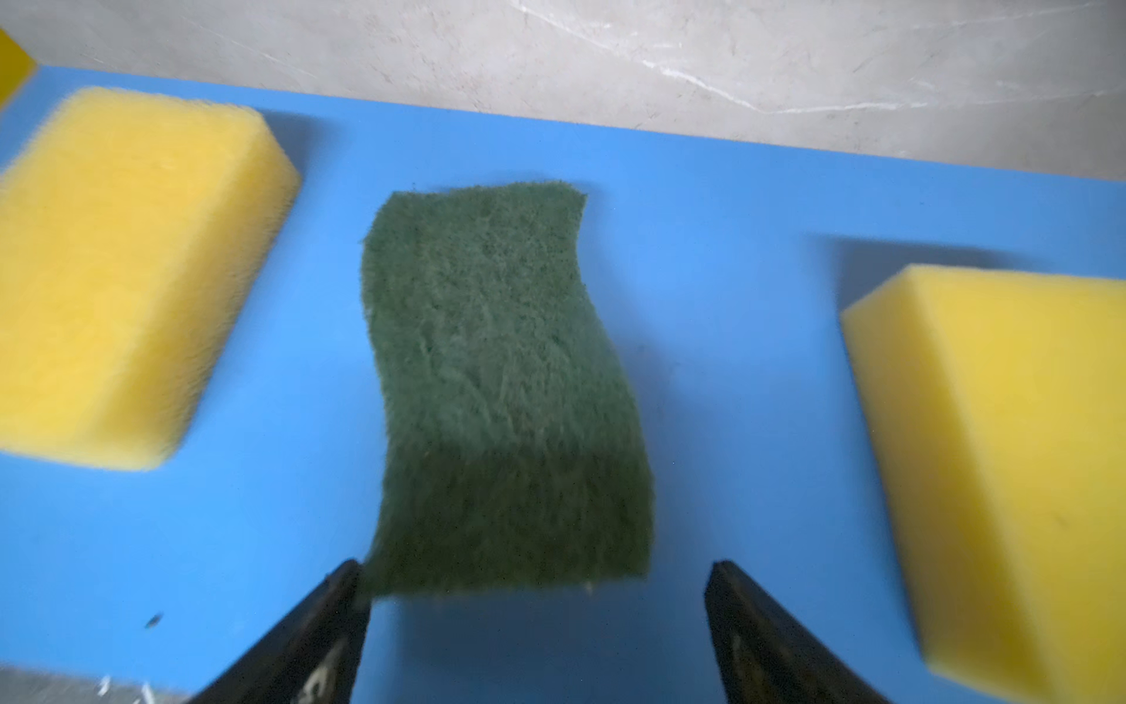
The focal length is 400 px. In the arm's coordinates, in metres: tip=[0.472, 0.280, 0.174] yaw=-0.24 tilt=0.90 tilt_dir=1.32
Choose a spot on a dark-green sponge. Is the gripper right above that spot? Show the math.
Dark-green sponge: pixel (518, 480)
Spot straight below the gripper: (533, 578)
Error right in the image ≈ -0.004 m
Error up in the image ≈ 0.021 m
Image right, in the arm's axes = (cos(yaw), sin(yaw)) = (cos(-0.24), sin(-0.24)) = (0.971, -0.238)
Image up, in the arm's axes = (-sin(yaw), cos(yaw)) = (0.238, 0.971)
Move = error right × image right + error up × image up = -0.004 × (0.971, -0.238) + 0.021 × (0.238, 0.971) = (0.001, 0.021) m
New position = tip + move = (0.472, 0.280) + (0.001, 0.021) = (0.473, 0.301) m
Distance to move = √(0.001² + 0.021²) = 0.021 m
Lined up (within 0.02 m)? 0.021 ≥ 0.02, so no
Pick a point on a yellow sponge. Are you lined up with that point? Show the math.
Yellow sponge: pixel (150, 186)
Spot straight below the gripper: (533, 578)
Error right in the image ≈ -0.120 m
Error up in the image ≈ 0.102 m
Image right, in the arm's axes = (cos(yaw), sin(yaw)) = (cos(-0.24), sin(-0.24)) = (0.971, -0.238)
Image up, in the arm's axes = (-sin(yaw), cos(yaw)) = (0.238, 0.971)
Move = error right × image right + error up × image up = -0.120 × (0.971, -0.238) + 0.102 × (0.238, 0.971) = (-0.092, 0.128) m
New position = tip + move = (0.472, 0.280) + (-0.092, 0.128) = (0.380, 0.408) m
Distance to move = √((-0.092)² + 0.128²) = 0.158 m
Lined up (within 0.02 m)? 0.158 ≥ 0.02, so no
